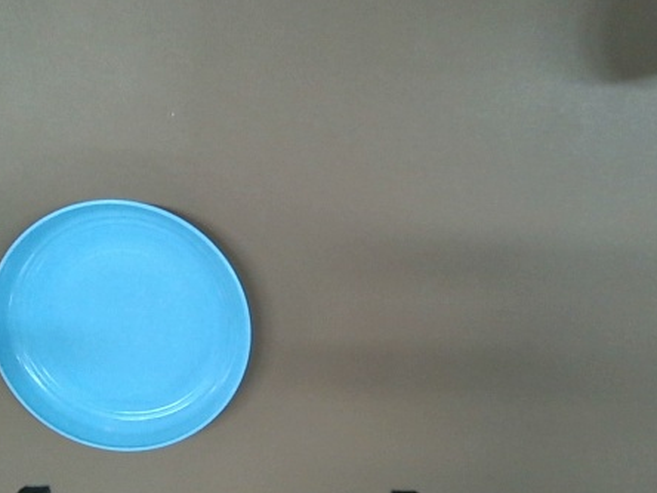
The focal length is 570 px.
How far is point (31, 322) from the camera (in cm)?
45.1
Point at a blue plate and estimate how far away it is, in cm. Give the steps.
Position in the image: (120, 319)
Edges: (1, 266), (238, 384)
Apparent span = sqrt((238 - 1)^2 + (384 - 266)^2) = 265 px
Physical span ≈ 20.1 cm
Distance from the camera = focal length * physical span / apparent span = 570 * 20.1 / 265 = 43.2 cm
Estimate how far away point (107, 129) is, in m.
0.416
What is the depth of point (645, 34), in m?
0.398
